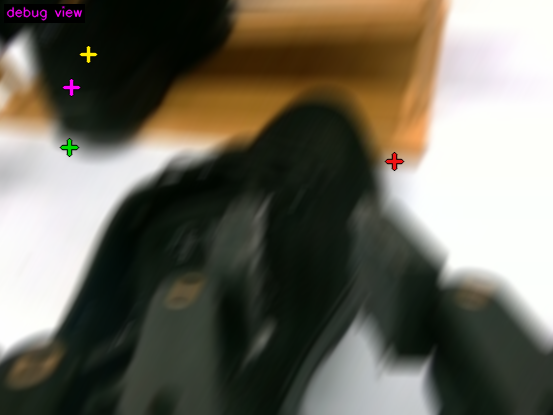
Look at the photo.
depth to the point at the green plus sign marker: 36.6 centimeters.
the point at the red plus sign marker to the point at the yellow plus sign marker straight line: 25.5 centimeters.
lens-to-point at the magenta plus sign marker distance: 30.0 centimeters.
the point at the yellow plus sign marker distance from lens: 30.0 centimeters.
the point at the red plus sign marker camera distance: 26.9 centimeters.
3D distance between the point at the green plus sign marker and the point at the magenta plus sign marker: 8.5 centimeters.
